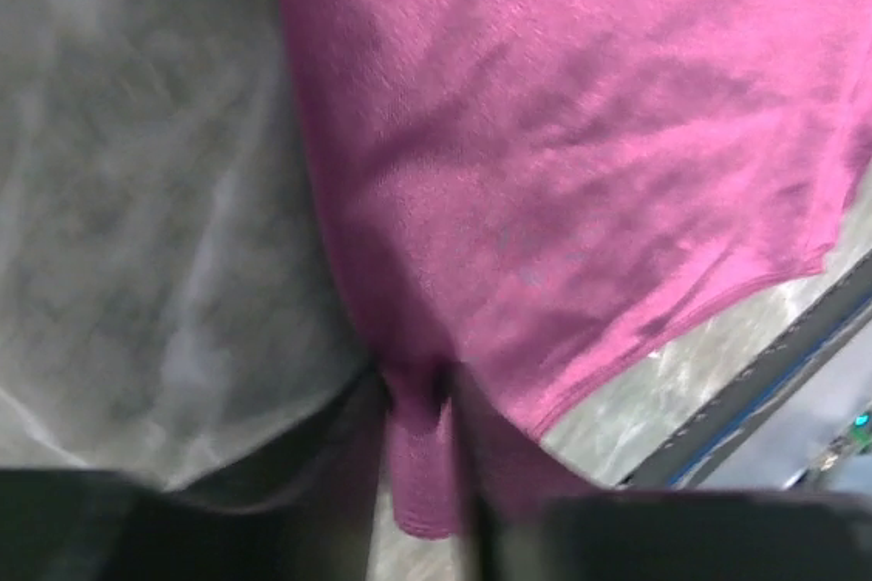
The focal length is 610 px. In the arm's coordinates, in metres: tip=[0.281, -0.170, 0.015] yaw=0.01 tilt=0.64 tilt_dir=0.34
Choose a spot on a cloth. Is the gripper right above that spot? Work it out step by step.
Cloth: pixel (585, 135)
Spot straight below the gripper: (413, 371)
Error right in the image ≈ 0.049 m
Error up in the image ≈ 0.049 m
Image right, in the arm's axes = (cos(yaw), sin(yaw)) = (cos(0.01), sin(0.01)) = (1.000, 0.010)
Image up, in the arm's axes = (-sin(yaw), cos(yaw)) = (-0.010, 1.000)
Move = error right · image right + error up · image up = 0.049 · (1.000, 0.010) + 0.049 · (-0.010, 1.000) = (0.049, 0.049) m
New position = tip + move = (0.281, -0.170) + (0.049, 0.049) = (0.330, -0.121) m
Distance to move = √(0.049² + 0.049²) = 0.069 m
Lined up (within 0.02 m)? 0.069 ≥ 0.02, so no
